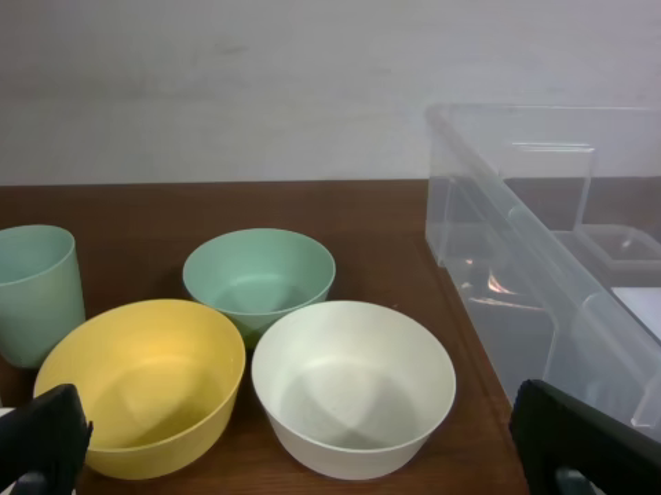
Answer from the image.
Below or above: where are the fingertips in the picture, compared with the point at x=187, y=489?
The fingertips appear above the point at x=187, y=489 in the picture.
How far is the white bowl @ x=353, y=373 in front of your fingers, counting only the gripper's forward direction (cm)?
That'd be 17.6 centimetres.
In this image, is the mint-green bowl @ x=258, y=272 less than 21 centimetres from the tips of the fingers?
no
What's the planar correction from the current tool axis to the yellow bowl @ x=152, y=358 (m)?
In gripper coordinates, pointing the fingers straight at the yellow bowl @ x=152, y=358 calls for a shift of 0.109 metres to the left and 0.141 metres down.
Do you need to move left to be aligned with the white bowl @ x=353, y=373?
no
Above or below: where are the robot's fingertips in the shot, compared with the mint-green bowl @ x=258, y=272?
In the shot, the robot's fingertips are below the mint-green bowl @ x=258, y=272.
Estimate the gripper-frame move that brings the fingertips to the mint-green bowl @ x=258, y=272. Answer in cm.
You'd move 4.3 centimetres to the left, 13.1 centimetres down and 29.3 centimetres forward.
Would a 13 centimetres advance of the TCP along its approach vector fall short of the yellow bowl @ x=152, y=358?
yes
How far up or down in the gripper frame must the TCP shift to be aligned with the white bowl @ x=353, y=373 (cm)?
The gripper's vertical error to the white bowl @ x=353, y=373, expressed in its own frame, is 14.8 centimetres down.
